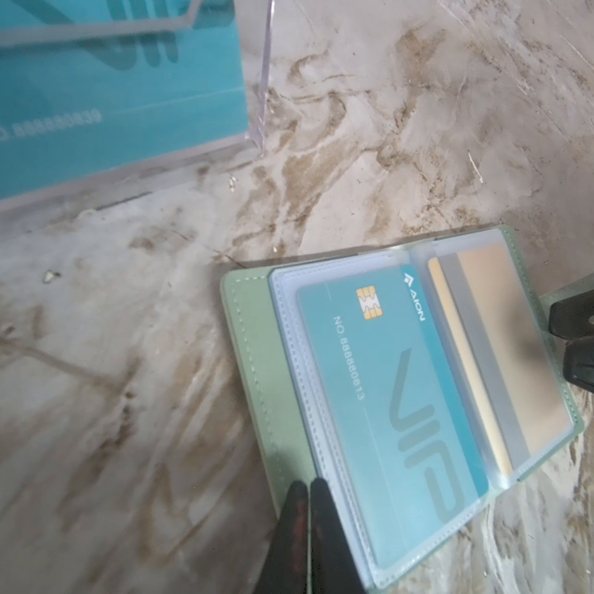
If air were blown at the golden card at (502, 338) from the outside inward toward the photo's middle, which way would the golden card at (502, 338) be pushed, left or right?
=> Left.
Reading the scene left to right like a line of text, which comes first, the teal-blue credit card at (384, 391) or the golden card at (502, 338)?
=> The teal-blue credit card.
